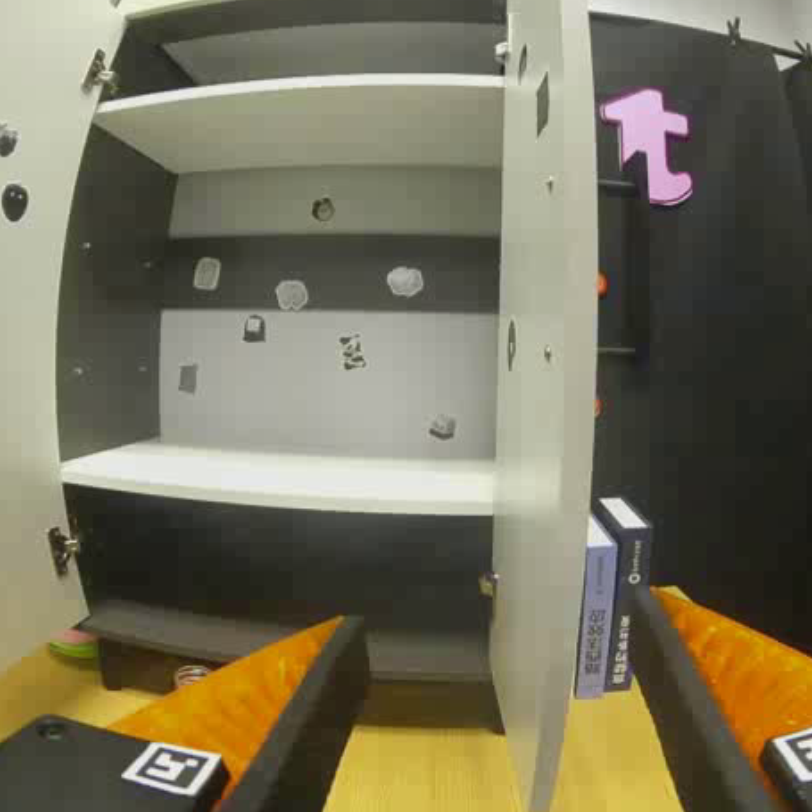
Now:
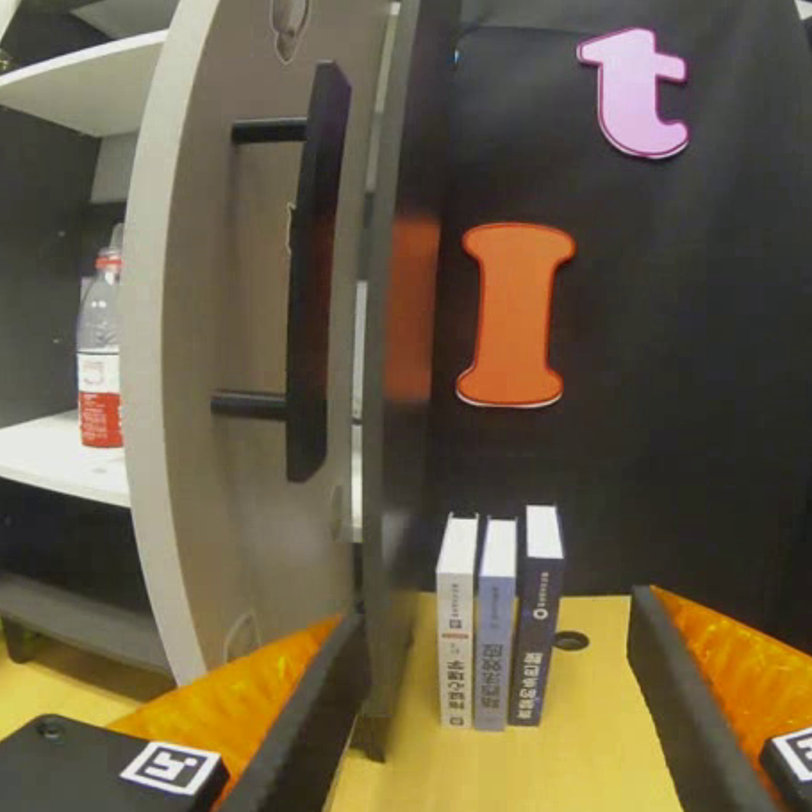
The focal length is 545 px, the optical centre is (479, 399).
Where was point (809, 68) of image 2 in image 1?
[788, 118]
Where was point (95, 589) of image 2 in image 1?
[206, 608]
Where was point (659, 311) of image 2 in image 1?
[678, 336]
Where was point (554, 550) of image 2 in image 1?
[638, 523]
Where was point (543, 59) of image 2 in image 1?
hidden
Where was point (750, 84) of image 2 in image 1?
[741, 135]
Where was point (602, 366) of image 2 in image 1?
[634, 387]
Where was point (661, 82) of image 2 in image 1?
[669, 138]
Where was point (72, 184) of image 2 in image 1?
[155, 218]
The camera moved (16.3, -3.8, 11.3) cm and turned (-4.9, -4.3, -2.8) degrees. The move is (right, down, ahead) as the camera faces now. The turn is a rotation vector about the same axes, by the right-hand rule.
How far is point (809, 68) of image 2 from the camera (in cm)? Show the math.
Same point in image 1: (788, 118)
Lens distortion: too large to triangulate
Estimated depth ≈ 60.0 cm
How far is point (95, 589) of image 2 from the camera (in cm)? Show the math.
Same point in image 1: (206, 608)
Lens distortion: too large to triangulate
Estimated depth ≈ 50.8 cm
